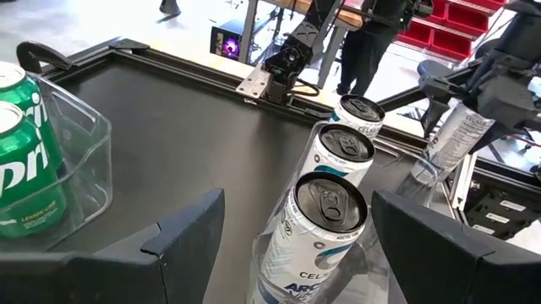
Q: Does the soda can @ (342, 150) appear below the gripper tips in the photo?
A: no
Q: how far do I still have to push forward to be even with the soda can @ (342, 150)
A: 135 millimeters
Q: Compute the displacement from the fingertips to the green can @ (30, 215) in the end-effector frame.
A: 241 millimeters left, 87 millimeters down, 125 millimeters forward
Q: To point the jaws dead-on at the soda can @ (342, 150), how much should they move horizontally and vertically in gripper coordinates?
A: 52 millimeters right, 25 millimeters down
